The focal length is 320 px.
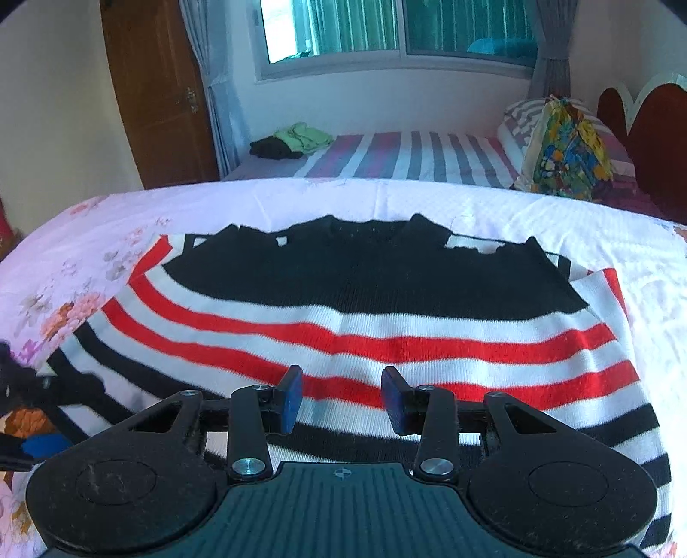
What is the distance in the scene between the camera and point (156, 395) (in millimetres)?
175

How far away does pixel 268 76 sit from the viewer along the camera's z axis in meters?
1.566

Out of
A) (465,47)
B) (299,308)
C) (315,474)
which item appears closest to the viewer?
(315,474)

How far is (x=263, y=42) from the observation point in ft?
4.718

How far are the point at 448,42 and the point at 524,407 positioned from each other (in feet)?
6.536

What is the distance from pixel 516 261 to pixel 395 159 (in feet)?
3.833

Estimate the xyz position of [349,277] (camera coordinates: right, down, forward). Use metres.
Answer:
(0.008, -0.014, 0.246)

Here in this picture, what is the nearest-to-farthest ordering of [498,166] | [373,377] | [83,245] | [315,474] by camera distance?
[315,474]
[373,377]
[83,245]
[498,166]

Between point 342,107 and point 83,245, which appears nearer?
point 83,245

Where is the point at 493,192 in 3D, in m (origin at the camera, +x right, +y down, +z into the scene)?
(0.206, -0.138, 0.375)

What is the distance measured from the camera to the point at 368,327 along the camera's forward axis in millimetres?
197

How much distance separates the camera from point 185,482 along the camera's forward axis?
4.8 centimetres

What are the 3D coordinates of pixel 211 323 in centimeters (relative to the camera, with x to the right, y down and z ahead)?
(-9.6, 2.0, 22.5)

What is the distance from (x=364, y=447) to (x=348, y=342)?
65 mm

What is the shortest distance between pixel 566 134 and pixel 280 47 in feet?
5.476

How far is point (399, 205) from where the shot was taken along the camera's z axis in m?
0.363

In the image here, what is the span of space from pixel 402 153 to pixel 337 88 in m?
0.630

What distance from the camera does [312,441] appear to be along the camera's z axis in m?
0.151

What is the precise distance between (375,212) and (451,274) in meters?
0.149

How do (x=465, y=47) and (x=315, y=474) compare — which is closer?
(x=315, y=474)

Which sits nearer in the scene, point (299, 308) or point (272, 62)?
point (299, 308)

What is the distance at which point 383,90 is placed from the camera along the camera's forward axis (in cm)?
148.0

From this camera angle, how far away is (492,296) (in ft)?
0.703
